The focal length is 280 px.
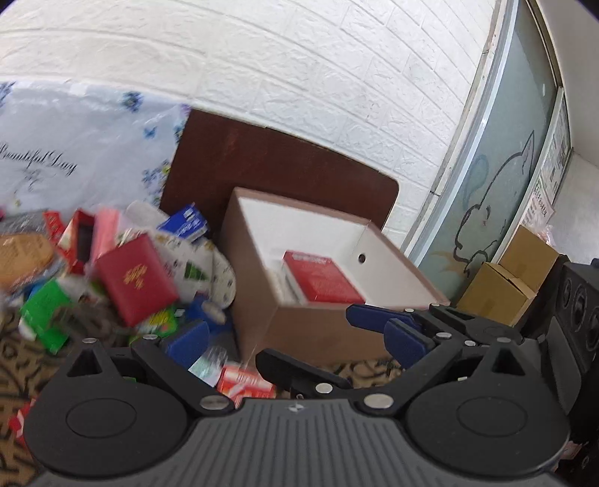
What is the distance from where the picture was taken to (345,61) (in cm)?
44.2

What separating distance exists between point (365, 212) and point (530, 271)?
132.0 centimetres

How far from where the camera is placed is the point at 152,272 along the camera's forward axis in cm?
26.3

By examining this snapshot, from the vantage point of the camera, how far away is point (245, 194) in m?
0.448

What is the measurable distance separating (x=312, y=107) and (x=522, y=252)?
150.6cm

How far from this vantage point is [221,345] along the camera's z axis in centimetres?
29.2

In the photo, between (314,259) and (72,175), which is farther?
(314,259)

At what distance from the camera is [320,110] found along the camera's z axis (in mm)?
483

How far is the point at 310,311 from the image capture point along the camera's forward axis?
0.260 m

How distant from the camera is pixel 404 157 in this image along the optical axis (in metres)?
0.646

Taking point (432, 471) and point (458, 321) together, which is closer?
point (432, 471)

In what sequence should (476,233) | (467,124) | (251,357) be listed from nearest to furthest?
(251,357) → (467,124) → (476,233)

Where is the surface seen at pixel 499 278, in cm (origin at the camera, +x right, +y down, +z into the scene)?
(99.3, 11.8, 108.4)

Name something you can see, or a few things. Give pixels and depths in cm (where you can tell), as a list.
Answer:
- red booklet (135, 277): 25.2 cm
- blue carton (185, 223): 38.2 cm
- green packet (45, 311)
- red packet (322, 277): 45.9 cm
- brown cardboard box (258, 296): 28.4 cm

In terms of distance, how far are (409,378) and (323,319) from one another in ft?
0.682

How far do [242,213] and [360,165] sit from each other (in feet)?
0.971

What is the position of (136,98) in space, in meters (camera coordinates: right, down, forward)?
(-0.228, -0.222, 0.305)

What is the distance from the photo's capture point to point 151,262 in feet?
0.869
